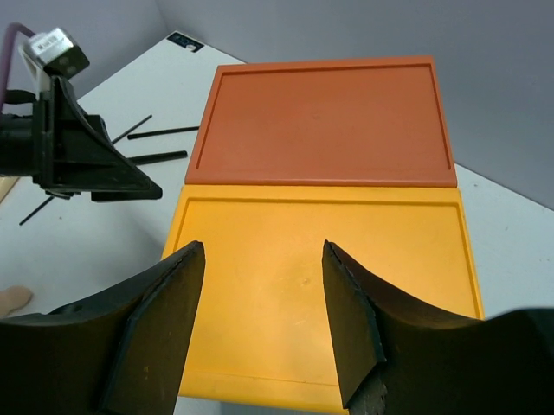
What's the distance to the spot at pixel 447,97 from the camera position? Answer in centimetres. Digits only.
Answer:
48.7
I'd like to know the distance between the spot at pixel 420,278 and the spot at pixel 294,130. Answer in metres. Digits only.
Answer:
0.170
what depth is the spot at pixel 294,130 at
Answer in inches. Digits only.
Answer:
12.5
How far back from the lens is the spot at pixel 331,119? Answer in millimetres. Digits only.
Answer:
317
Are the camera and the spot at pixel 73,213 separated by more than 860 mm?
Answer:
No
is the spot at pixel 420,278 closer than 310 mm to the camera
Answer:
Yes
